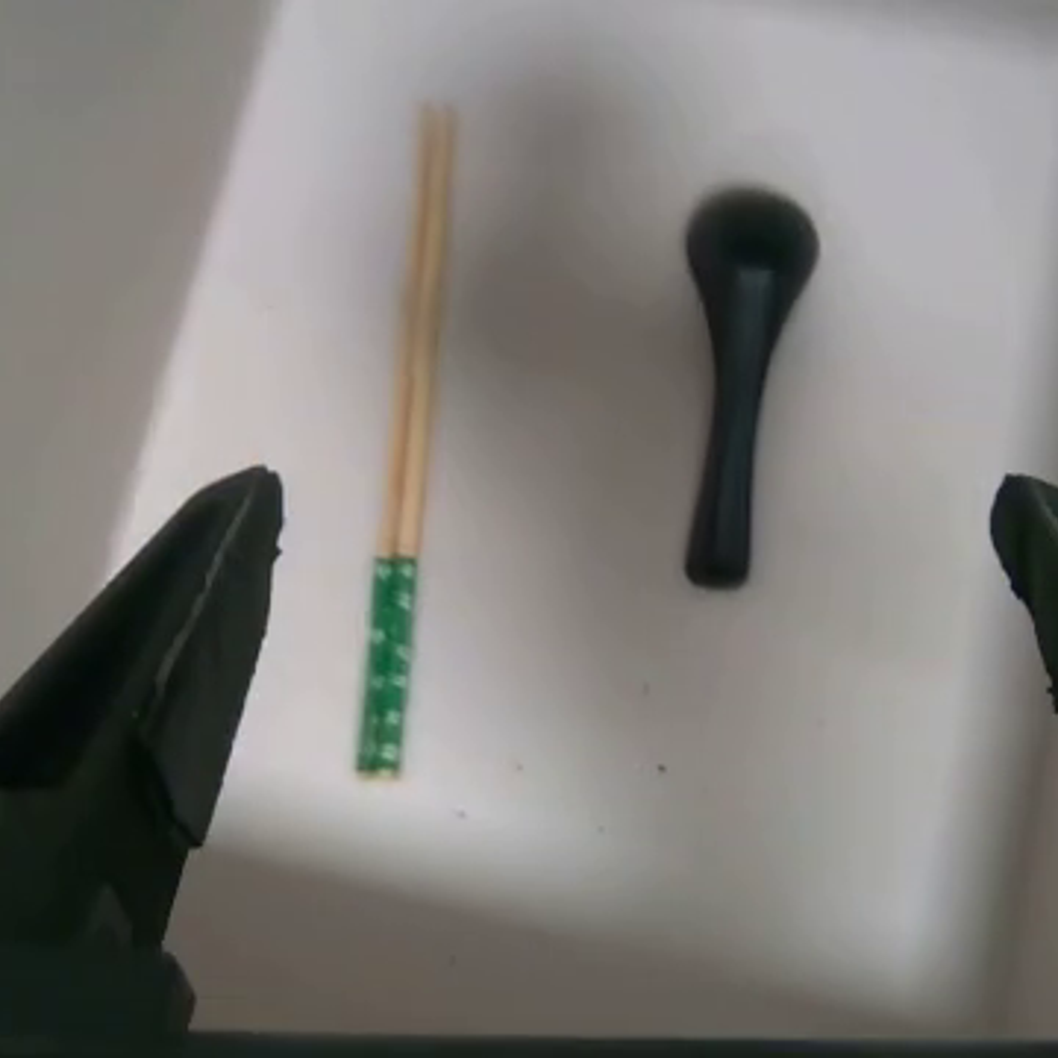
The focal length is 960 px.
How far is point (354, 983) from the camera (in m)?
0.314
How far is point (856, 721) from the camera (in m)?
0.321
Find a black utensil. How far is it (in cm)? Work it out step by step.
Position in the image: (747, 230)
Edge pixels: (751, 560), (754, 189)
Apparent span = sqrt((754 - 751)**2 + (560 - 189)**2) = 371 px
Actual span ~ 13.6 cm
Distance from the camera = focal length * actual span / apparent span = 960 * 13.6 / 371 = 35.2 cm
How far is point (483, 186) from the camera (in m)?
0.359
